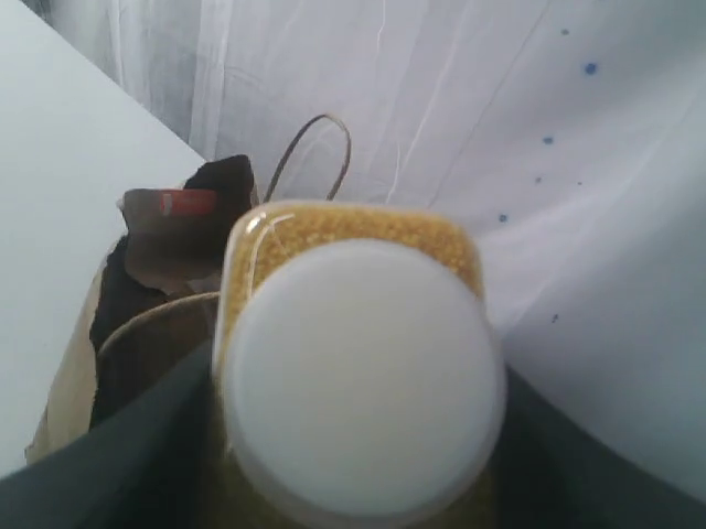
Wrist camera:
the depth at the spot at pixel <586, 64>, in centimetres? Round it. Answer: 48 centimetres
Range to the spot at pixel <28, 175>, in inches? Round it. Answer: 26 inches
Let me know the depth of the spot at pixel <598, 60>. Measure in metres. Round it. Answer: 0.48 metres
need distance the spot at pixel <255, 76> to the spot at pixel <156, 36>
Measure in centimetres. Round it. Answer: 22 centimetres
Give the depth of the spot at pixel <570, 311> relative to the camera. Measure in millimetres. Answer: 593 millimetres
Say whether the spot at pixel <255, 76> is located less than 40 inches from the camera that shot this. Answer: Yes
